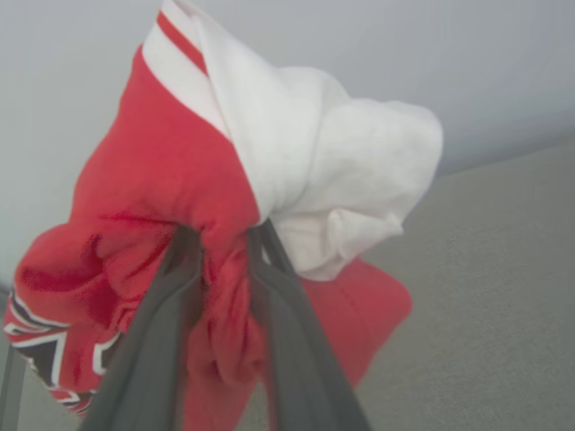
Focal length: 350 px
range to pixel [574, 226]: 469 mm.
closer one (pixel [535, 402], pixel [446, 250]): Pixel [535, 402].
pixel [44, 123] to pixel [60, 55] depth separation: 61 mm.
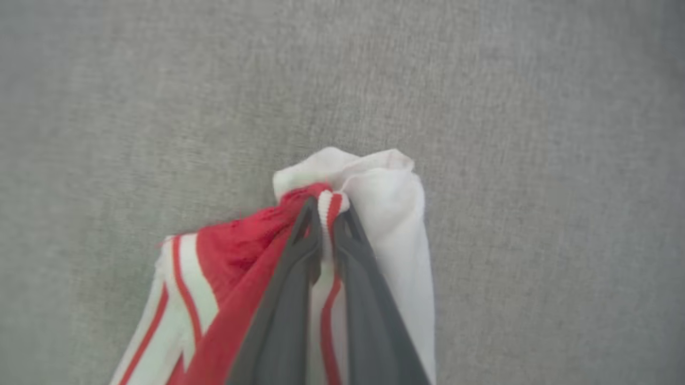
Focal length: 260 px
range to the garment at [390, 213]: 93 mm.
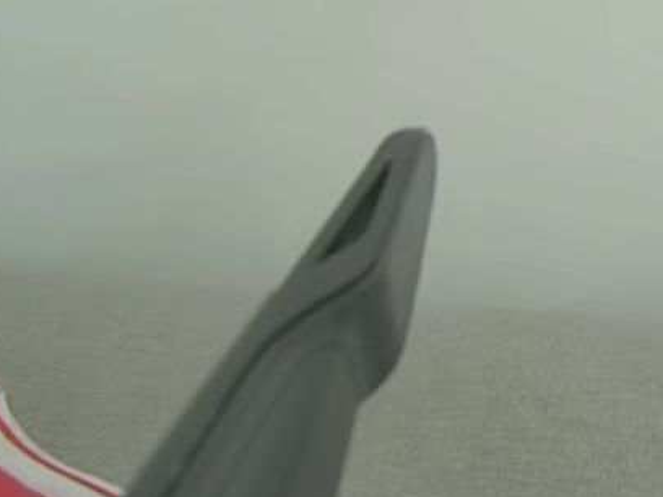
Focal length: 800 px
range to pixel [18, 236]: 761 mm.
